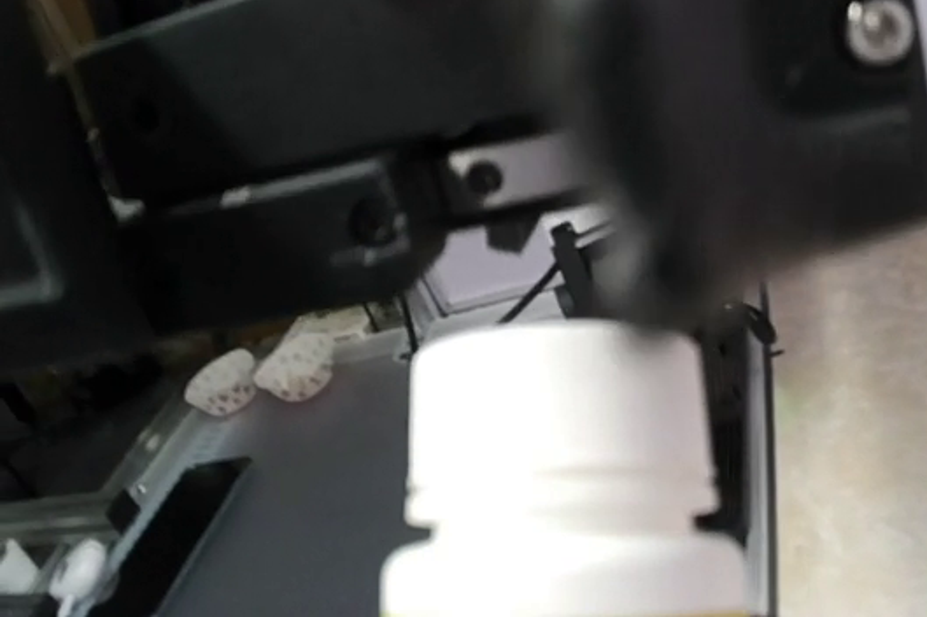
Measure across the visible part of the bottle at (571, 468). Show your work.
Actual size ≈ 2.7 cm
Edge pixels: (410, 468), (712, 468)
Apparent size = 712 − 410 = 302 px
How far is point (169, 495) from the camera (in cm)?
67.1
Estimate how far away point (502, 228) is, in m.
0.14
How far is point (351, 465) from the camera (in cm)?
62.4
